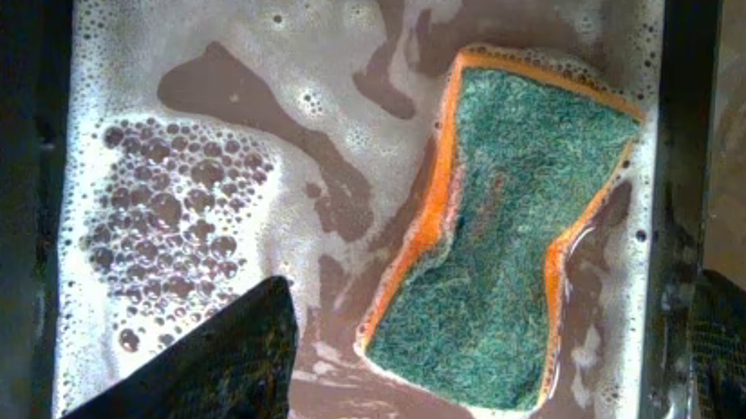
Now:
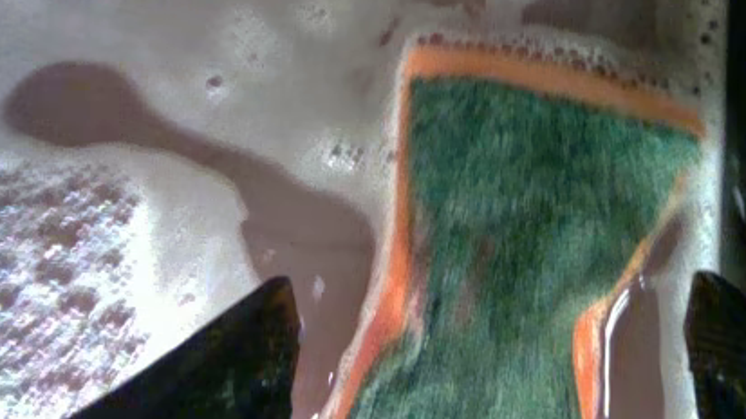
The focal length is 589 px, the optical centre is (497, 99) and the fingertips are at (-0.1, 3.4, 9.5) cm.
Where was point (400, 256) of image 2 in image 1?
[442, 188]
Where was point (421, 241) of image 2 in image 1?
[459, 174]
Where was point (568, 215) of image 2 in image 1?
[554, 161]
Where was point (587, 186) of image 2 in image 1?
[568, 143]
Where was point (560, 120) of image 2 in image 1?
[555, 99]
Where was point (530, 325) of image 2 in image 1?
[524, 233]
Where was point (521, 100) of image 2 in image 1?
[531, 85]
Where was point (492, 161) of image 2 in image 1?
[509, 124]
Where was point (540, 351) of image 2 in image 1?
[529, 251]
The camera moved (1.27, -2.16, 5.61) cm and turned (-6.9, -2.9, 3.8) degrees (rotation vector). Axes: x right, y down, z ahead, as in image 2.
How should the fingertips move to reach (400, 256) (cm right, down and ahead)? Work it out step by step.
In image 1: (442, 188)
Lens distortion: small
Corrected for the turn = (442, 188) rotated by (6.9, 2.9, -3.8) degrees = (476, 119)
Shift in y = 119 - 256 = -137 px
Pixels from centre = 119 - 99 = 20 px
Depth = (focal length · move down - pixels from centre · move ahead) / shift = (589 · (-2.16) - 20 · 5.61) / (-137) = (-1272.24 - 112.2) / (-137) = -1384.44 / (-137) = 10.1 cm
Right of the camera = (x - centre x) · depth / focal length = (400 - 497) · 10.1 / 589 = -1.7 cm
Down from the camera = (y - centre y) · depth / focal length = (256 - 99) · 10.1 / 589 = 2.7 cm
From the fingertips = (right, down, depth) - fingertips = (-1.7, 2.7, 10.1) - (-0.1, 3.4, 9.5) = (-1.6, -0.7, 0.6) cm
Is that point where the fingertips would close? maybe
